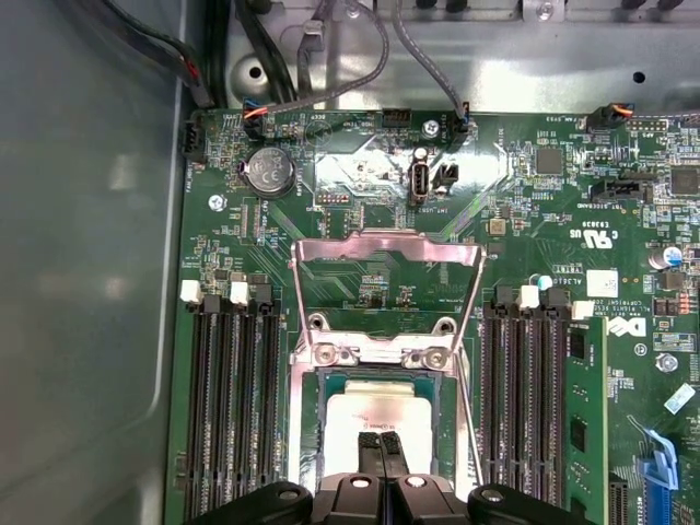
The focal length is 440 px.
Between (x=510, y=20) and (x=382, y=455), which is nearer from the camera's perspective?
(x=382, y=455)

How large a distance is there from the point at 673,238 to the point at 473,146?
94 mm

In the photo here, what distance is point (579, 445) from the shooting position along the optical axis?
0.162m

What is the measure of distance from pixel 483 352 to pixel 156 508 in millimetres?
154

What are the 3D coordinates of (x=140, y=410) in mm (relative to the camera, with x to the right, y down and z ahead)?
(-82, 56, 169)

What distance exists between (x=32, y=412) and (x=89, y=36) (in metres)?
0.112

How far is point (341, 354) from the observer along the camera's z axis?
180 mm

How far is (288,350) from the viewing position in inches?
7.29

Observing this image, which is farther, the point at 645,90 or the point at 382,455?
the point at 645,90

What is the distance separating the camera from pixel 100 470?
14.5cm

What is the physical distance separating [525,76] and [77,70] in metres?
0.185

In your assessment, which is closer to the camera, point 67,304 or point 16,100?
point 16,100

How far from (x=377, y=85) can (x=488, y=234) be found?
8.9 centimetres

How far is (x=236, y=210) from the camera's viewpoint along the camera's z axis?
0.631 ft

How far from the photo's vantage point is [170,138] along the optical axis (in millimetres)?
185

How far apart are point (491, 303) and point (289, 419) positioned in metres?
0.098

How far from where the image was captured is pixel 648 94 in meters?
0.202

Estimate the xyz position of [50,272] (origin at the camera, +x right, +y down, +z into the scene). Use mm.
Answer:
(-83, 1, 120)

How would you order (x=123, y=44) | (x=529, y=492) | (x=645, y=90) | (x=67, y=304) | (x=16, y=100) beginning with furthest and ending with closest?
(x=645, y=90) > (x=529, y=492) > (x=123, y=44) > (x=67, y=304) > (x=16, y=100)

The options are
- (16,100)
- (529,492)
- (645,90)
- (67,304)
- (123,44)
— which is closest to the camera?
(16,100)

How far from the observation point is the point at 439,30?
0.684ft

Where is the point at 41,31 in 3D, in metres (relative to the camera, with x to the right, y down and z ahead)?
(-0.082, -0.063, 0.114)

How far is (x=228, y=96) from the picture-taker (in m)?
0.213
